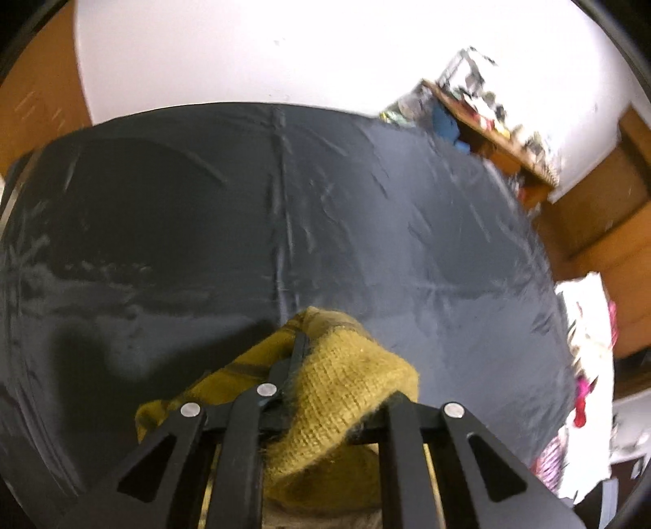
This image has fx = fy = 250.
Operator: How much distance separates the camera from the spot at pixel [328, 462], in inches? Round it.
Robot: It's roughly 3 in from the lens.
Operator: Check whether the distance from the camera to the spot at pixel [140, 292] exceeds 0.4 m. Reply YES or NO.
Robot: NO
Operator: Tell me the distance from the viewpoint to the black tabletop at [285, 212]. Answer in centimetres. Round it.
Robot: It's 26 cm away.
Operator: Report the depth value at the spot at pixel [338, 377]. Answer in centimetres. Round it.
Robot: Close to 8 cm.
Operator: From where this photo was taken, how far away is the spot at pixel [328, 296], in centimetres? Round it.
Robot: The camera is 24 cm from the spot at pixel [328, 296].
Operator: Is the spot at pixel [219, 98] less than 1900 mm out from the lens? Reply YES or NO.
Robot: YES
